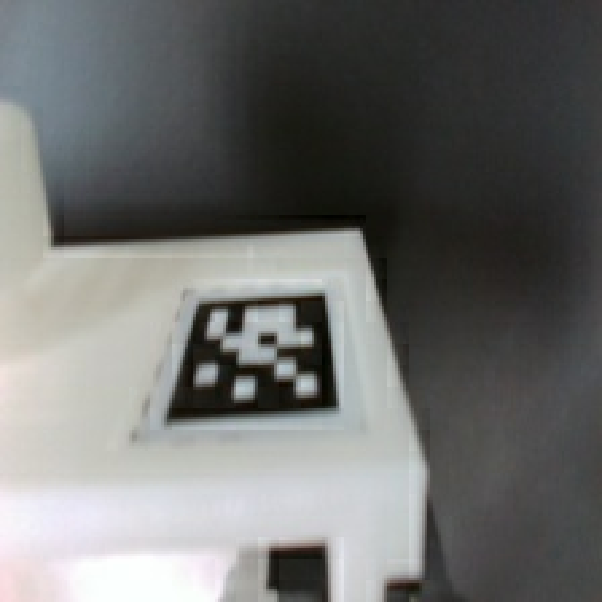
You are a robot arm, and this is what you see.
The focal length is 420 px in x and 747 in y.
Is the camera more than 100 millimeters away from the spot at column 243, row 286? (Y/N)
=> N
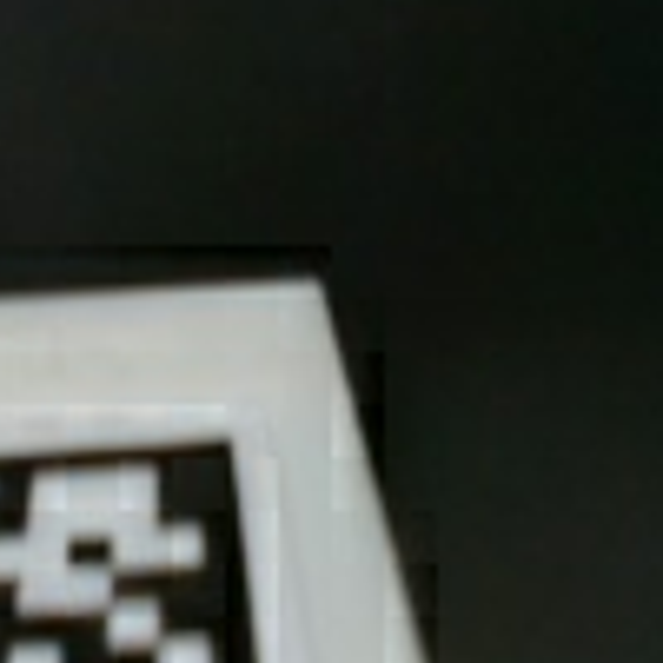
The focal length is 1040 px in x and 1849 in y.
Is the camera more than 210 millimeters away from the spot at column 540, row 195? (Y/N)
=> N
